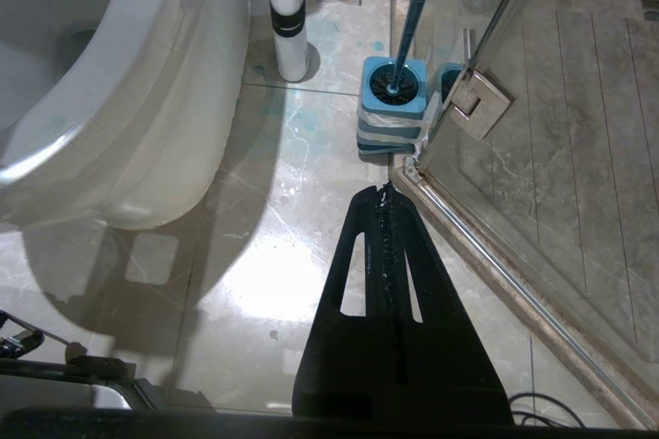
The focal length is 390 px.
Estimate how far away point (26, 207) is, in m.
0.319
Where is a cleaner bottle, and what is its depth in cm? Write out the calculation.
Pixel: (293, 71)
Endpoints: (275, 41), (306, 39)
Apparent size = √((306 - 275)² + (41 - 39)²) = 31 px
Physical size ≈ 5.7 cm
Distance = focal length · physical size / apparent size = 390 · 5.7 / 31 = 71.7 cm
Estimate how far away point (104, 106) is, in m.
0.319
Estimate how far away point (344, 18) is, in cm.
87.3
